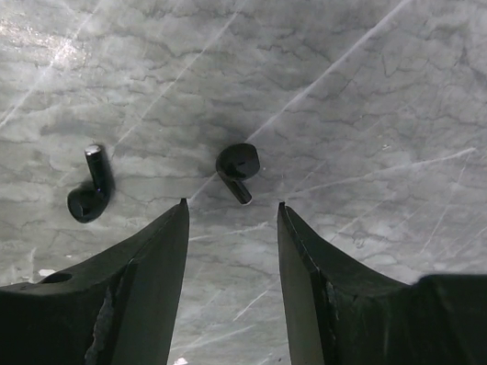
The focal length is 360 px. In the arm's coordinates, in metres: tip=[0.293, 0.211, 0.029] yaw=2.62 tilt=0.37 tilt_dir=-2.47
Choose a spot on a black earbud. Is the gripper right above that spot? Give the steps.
Black earbud: at (238, 161)
Where the gripper would land: (227, 191)
Offset right in the image ~ 0.005 m
Offset up in the image ~ 0.018 m
Image right, in the arm's axes = (cos(yaw), sin(yaw)) = (cos(2.62), sin(2.62)) = (-0.867, 0.498)
Image up, in the arm's axes = (-sin(yaw), cos(yaw)) = (-0.498, -0.867)
Move = offset right * image right + offset up * image up = 0.005 * (-0.867, 0.498) + 0.018 * (-0.498, -0.867) = (-0.013, -0.013) m
Goal = tip + move = (0.293, 0.211) + (-0.013, -0.013) = (0.280, 0.198) m
Distance to move = sqrt((-0.013)**2 + (-0.013)**2) = 0.018 m
Lined up (within 0.02 m)? 0.018 < 0.02, so yes
